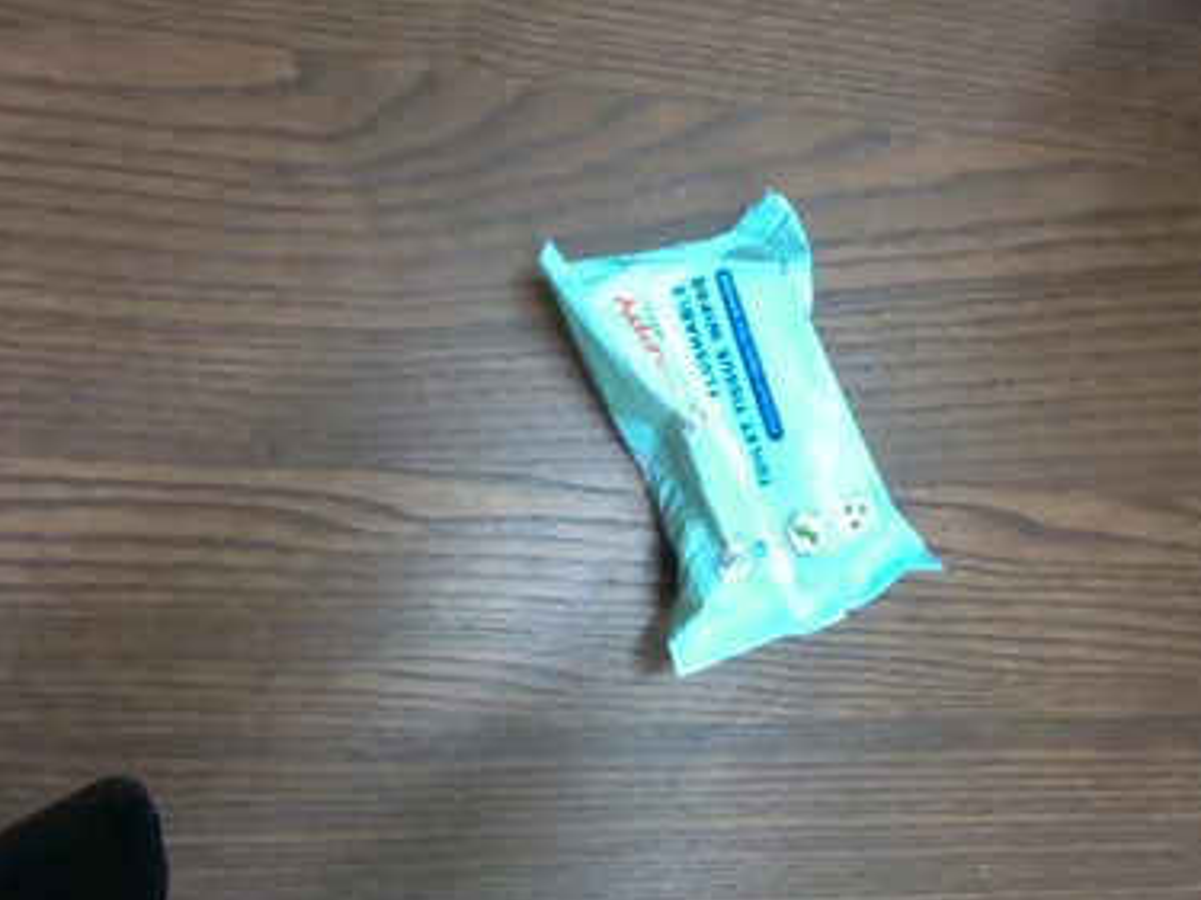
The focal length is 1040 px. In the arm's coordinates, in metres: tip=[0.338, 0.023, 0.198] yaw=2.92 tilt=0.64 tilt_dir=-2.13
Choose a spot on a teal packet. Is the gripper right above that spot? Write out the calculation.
Teal packet: pixel (690, 312)
Spot straight below the gripper: (505, 693)
Offset right in the image ≈ 0.044 m
Offset up in the image ≈ 0.104 m
Image right, in the arm's axes = (cos(yaw), sin(yaw)) = (cos(2.92), sin(2.92)) = (-0.976, 0.220)
Image up, in the arm's axes = (-sin(yaw), cos(yaw)) = (-0.220, -0.976)
Move = offset right × image right + offset up × image up = 0.044 × (-0.976, 0.220) + 0.104 × (-0.220, -0.976) = (-0.066, -0.092) m
Target = tip + move = (0.338, 0.023) + (-0.066, -0.092) = (0.272, -0.069) m
Length of the move = √((-0.066)² + (-0.092)²) = 0.113 m
Lined up (within 0.02 m)? 0.113 ≥ 0.02, so no
